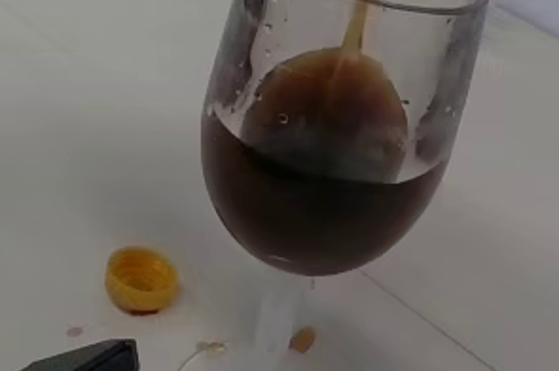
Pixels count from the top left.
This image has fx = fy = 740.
- the depth at the yellow cap? Tell me briefly.
- Estimated at 31.8 cm.
- Looking at the picture, what's the actual width of the yellow cap? Tell me briefly.
- Around 3.0 cm across.
